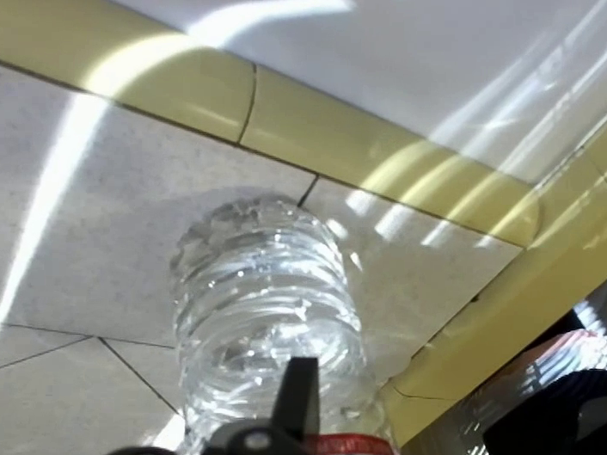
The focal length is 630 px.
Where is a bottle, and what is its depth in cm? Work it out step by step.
Location: (264, 312)
Opposite edges: (177, 350), (361, 343)
Apparent size = sqrt((361 - 177)^2 + (350 - 343)^2) = 184 px
Real size: about 5.9 cm
Depth = focal length * real size / apparent size = 630 * 5.9 / 184 = 20.2 cm
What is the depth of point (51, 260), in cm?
22.1
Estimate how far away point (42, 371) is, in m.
0.27
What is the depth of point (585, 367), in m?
1.39
